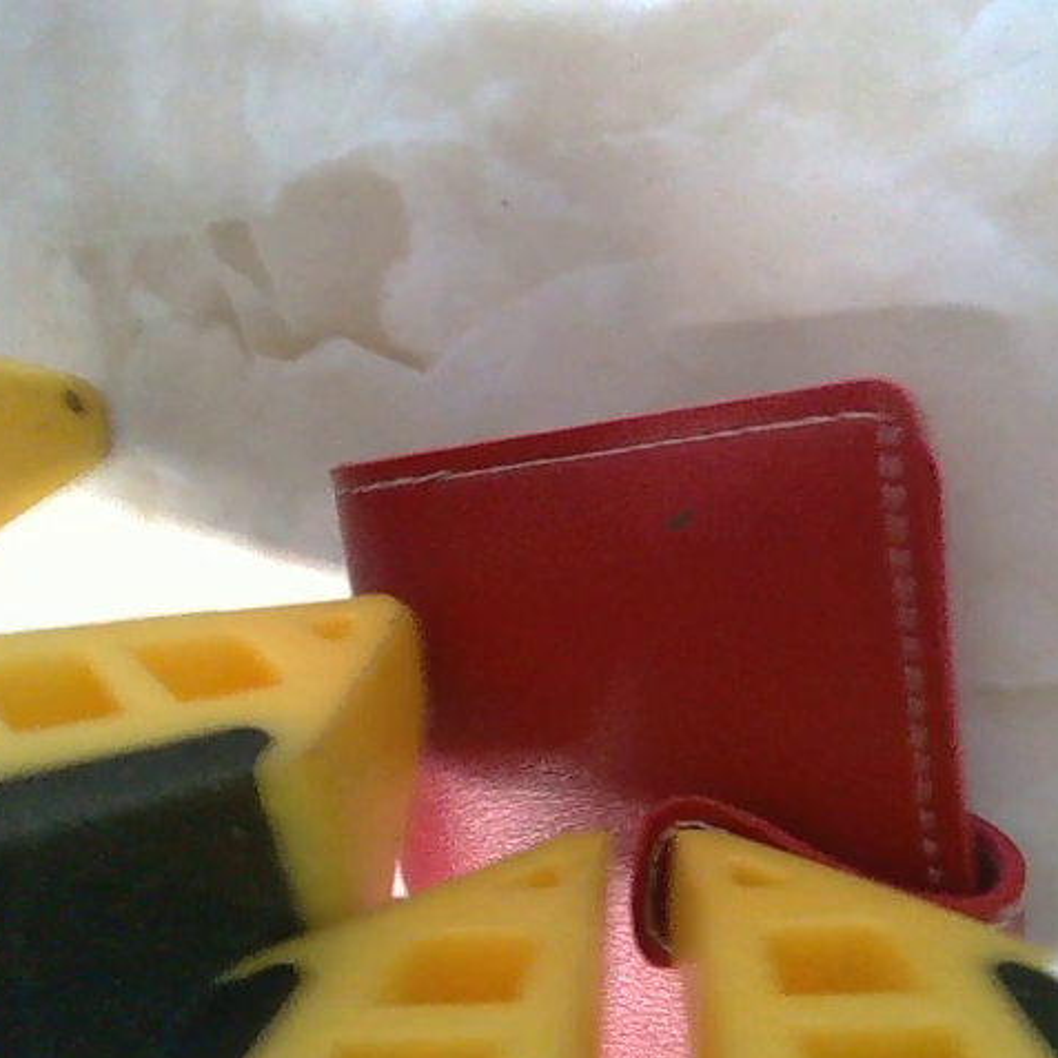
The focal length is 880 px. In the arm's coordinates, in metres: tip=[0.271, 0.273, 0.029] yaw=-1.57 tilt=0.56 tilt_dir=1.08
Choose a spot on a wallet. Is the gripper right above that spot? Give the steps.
Wallet: pixel (679, 611)
Spot straight below the gripper: (656, 864)
Offset right in the picture ~ 0.002 m
Offset up in the picture ~ 0.028 m
Picture right, in the arm's axes = (cos(yaw), sin(yaw)) = (cos(-1.57), sin(-1.57)) = (0.001, -1.000)
Picture up, in the arm's axes = (-sin(yaw), cos(yaw)) = (1.000, 0.001)
Move = offset right * picture right + offset up * picture up = 0.002 * (0.001, -1.000) + 0.028 * (1.000, 0.001) = (0.028, -0.002) m
Goal = tip + move = (0.271, 0.273) + (0.028, -0.002) = (0.299, 0.271) m
Distance to move = sqrt(0.028**2 + (-0.002)**2) = 0.028 m
Lined up (within 0.02 m)? 0.028 >= 0.02, so no
